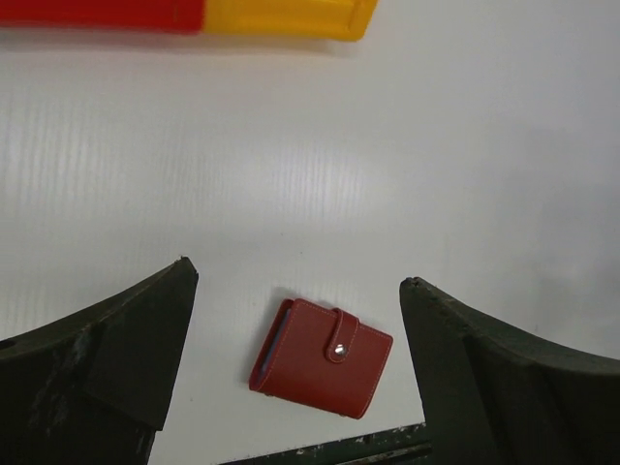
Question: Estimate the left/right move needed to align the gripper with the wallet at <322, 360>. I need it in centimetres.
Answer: 1.4 cm to the right

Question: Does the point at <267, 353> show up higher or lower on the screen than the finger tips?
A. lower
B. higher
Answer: A

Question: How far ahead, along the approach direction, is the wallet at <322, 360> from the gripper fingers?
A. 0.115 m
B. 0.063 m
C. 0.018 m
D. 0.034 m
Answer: D

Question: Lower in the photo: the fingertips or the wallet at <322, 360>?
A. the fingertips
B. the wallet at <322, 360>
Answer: B

